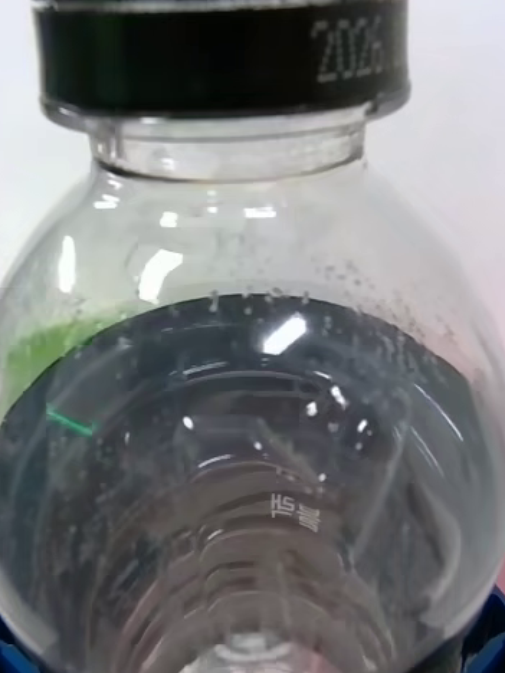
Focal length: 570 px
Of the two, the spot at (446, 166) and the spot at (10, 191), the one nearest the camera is the spot at (446, 166).
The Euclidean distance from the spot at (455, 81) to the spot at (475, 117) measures 2.7 centimeters.
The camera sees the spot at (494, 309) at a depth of 38.1 centimeters.
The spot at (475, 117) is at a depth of 36.1 centimeters.
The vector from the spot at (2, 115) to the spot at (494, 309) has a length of 59.0 centimeters.
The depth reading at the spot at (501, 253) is 37.1 centimeters.
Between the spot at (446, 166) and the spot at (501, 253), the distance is 6.9 centimeters.
